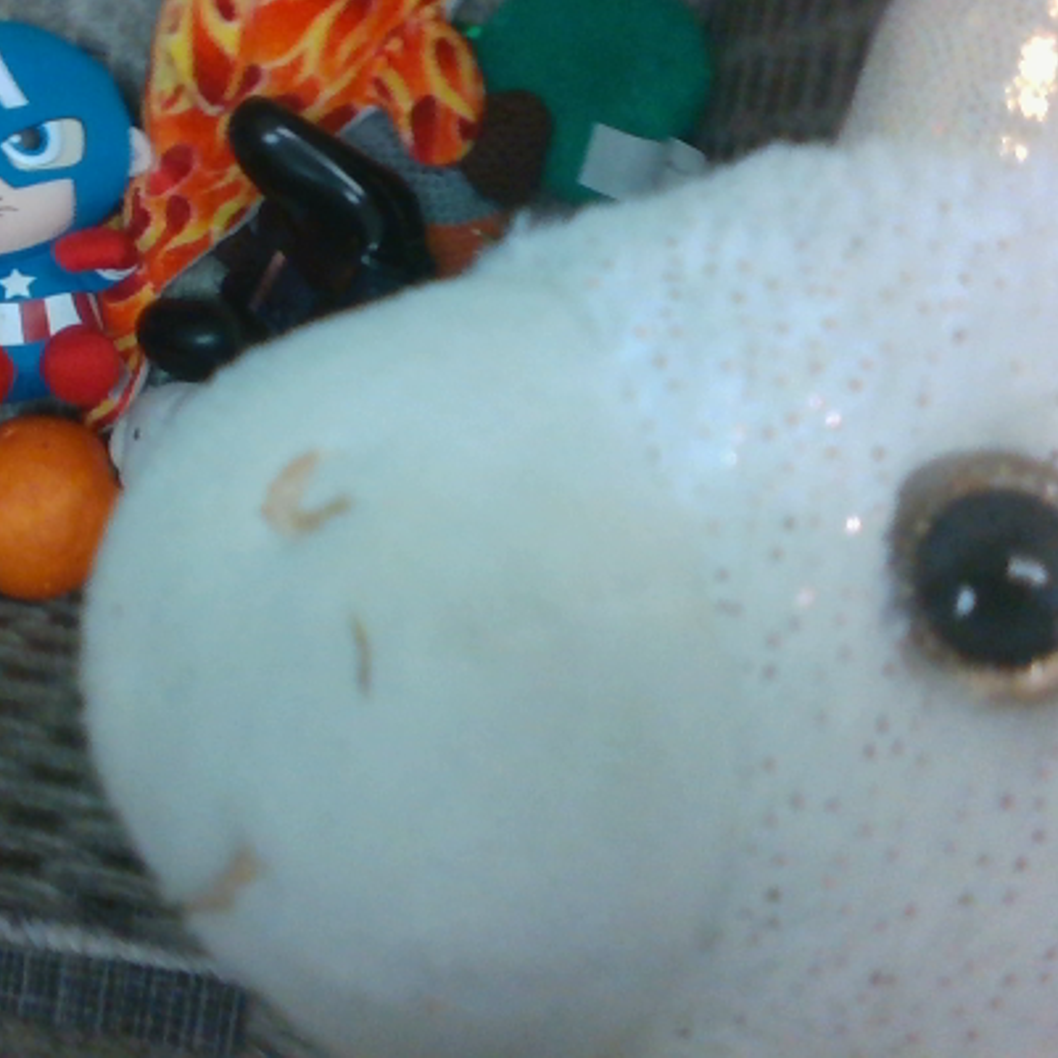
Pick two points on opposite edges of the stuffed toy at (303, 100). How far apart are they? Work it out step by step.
Actual size ≈ 13.1 cm
Opposite edges: (155, 49), (461, 155)
Size in the image = √((461 − 155)² + (155 − 49)²) = 324 px
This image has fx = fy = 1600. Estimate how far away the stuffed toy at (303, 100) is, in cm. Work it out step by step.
Depth = focal length × actual size / size in the image = 1600 × 13.1 / 324 = 64.7 cm
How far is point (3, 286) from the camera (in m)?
0.677
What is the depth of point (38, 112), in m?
0.648
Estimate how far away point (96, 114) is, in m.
0.660
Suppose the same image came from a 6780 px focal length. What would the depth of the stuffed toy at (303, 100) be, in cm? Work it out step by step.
Depth = focal length × actual size / size in the image = 6780 × 13.1 / 324 = 274.1 cm
